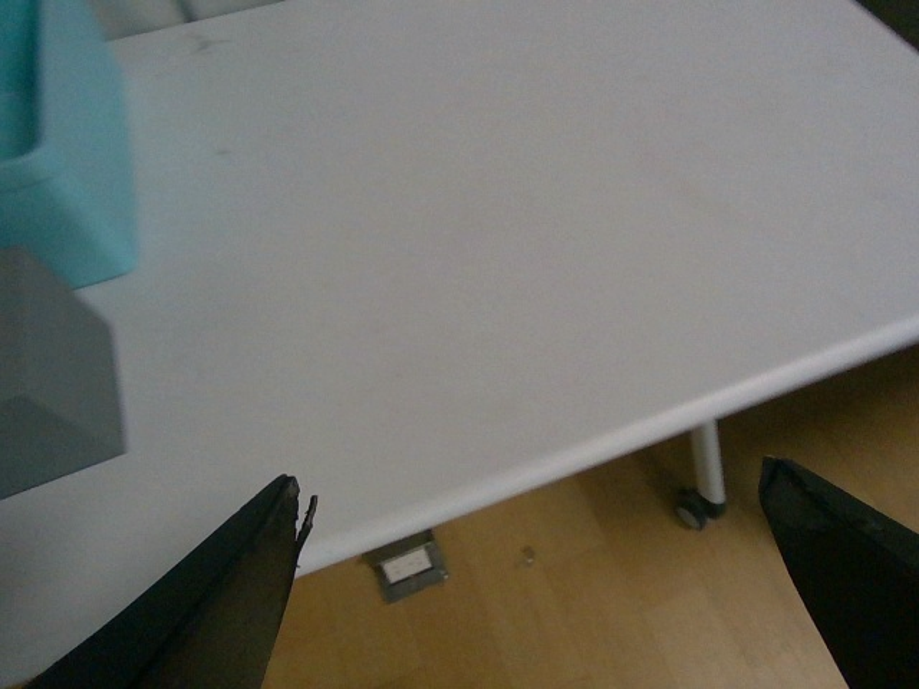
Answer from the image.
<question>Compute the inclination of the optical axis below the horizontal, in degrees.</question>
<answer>60</answer>
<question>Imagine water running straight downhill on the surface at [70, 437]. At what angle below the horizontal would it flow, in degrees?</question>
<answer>87</answer>
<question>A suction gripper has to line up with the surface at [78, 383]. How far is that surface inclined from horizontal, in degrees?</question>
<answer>89</answer>
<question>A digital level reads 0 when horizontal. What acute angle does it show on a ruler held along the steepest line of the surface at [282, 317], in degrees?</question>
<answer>0</answer>
